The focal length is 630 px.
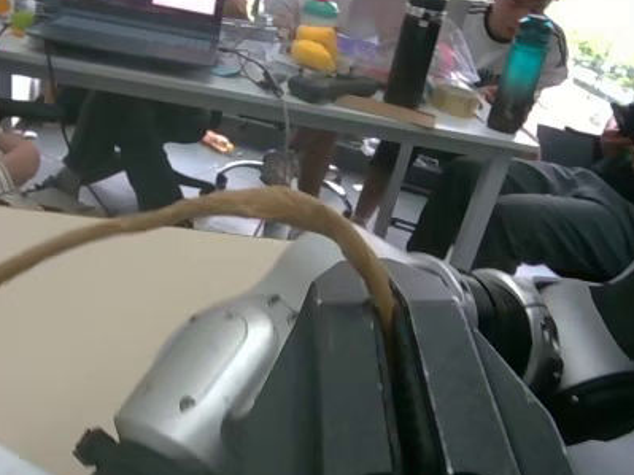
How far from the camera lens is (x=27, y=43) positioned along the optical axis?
112.7 centimetres

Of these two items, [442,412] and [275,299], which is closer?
[442,412]

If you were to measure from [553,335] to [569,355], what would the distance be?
0.039ft

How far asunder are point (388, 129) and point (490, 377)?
1084 millimetres

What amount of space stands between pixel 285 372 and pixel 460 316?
0.86 inches

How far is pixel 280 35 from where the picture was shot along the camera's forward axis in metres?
1.439

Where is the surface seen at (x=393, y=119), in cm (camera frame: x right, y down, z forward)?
(13.3, -21.0, 112.6)

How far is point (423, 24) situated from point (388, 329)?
114.9 cm

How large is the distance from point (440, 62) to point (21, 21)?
0.842 meters

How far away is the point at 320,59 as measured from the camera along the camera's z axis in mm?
1269

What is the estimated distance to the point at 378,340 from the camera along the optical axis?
73 millimetres

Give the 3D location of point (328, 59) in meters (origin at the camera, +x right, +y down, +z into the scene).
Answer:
(0.019, -0.362, 1.275)

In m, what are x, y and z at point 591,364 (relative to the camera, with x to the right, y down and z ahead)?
(0.134, 0.062, 0.311)

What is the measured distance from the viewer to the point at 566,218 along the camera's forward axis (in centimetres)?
138.7

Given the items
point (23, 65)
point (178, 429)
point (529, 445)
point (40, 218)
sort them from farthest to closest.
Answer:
point (23, 65), point (40, 218), point (178, 429), point (529, 445)

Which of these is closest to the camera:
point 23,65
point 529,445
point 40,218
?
point 529,445

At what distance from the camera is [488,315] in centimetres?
30.7

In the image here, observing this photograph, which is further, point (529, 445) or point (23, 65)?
point (23, 65)

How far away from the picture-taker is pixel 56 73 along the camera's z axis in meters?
1.074

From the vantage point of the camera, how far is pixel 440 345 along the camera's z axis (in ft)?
0.237

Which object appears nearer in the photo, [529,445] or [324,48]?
[529,445]

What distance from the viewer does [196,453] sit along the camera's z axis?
19.3cm
